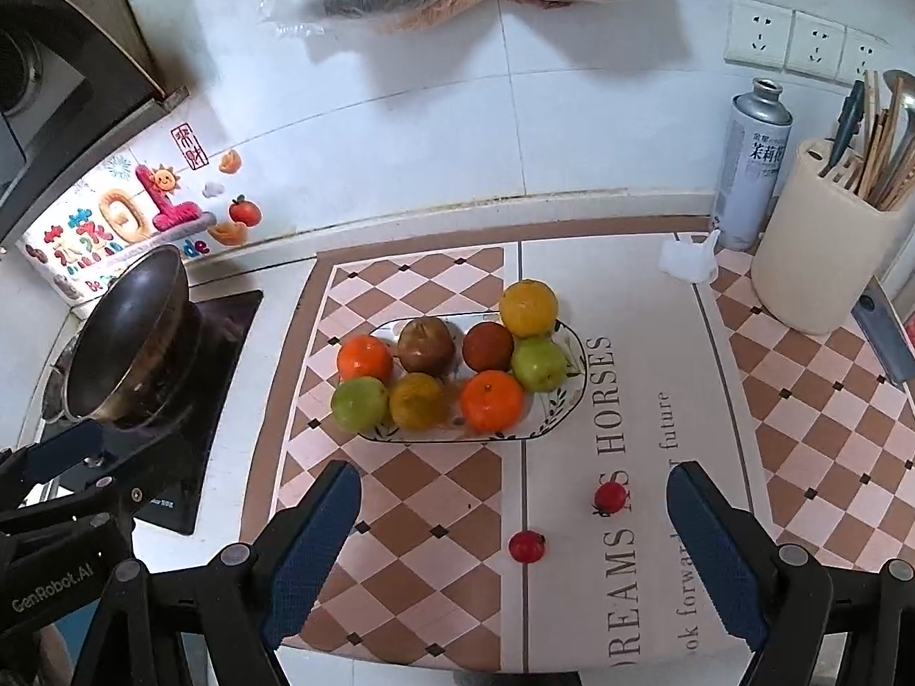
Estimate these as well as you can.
Do you know how wide the yellow fruit @ (527, 309) is? Use a full sentence.
The estimated width of the yellow fruit @ (527, 309) is 6.2 centimetres.
Straight-line distance, the cream utensil holder @ (828, 251) to the oval patterned plate @ (563, 412)? Use a full sentence.
The distance separating the cream utensil holder @ (828, 251) and the oval patterned plate @ (563, 412) is roughly 33.9 centimetres.
Can you measure the spray can @ (750, 170) to the crumpled tissue @ (686, 257)? Use a full sentence.
From the spray can @ (750, 170) to the crumpled tissue @ (686, 257) it is 15.1 centimetres.
